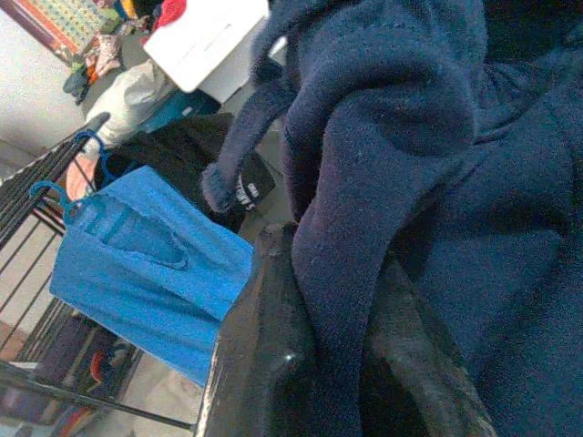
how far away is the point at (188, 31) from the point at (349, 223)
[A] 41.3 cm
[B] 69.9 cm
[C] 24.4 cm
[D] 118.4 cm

D

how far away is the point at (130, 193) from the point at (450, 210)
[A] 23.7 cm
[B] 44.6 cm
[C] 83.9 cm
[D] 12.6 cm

C

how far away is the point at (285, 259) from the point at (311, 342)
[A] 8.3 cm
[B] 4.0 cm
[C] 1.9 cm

C

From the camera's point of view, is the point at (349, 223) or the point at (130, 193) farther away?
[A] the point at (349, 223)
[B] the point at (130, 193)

B

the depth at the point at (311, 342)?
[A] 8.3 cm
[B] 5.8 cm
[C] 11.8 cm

B

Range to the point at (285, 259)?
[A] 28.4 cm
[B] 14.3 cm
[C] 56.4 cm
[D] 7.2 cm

D

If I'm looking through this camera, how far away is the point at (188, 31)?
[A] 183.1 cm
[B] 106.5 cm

B

